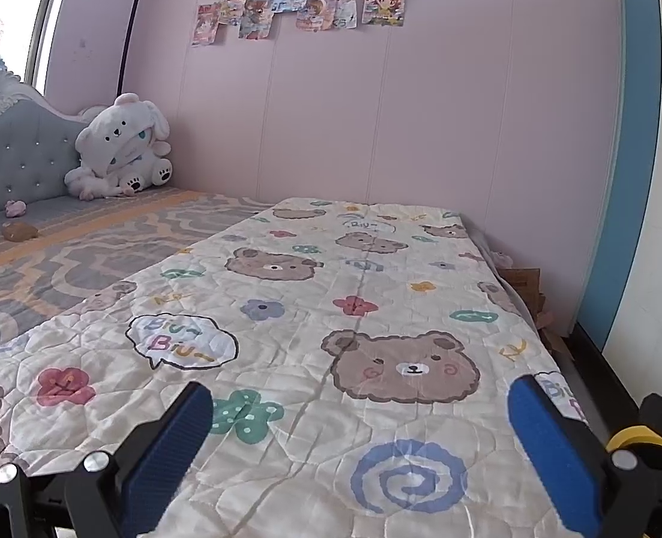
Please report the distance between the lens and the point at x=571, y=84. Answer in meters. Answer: 1.363m
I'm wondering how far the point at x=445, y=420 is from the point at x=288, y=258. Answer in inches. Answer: 25.4in
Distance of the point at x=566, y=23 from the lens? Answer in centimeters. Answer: 126.3cm
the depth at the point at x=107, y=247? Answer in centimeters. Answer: 98.8cm
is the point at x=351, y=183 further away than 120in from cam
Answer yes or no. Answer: no
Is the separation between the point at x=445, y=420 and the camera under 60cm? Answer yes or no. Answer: yes
